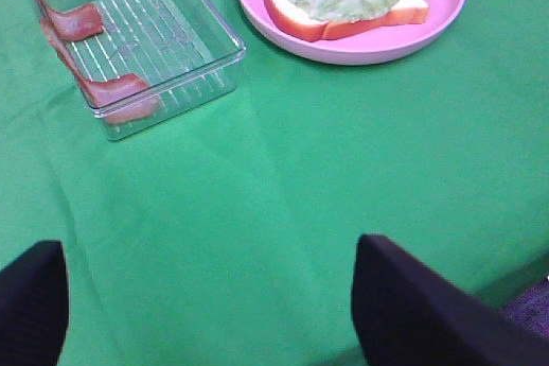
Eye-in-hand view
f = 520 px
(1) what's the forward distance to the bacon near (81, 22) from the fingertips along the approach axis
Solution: approximately 41.1 centimeters
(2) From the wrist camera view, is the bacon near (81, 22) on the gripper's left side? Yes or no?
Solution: yes
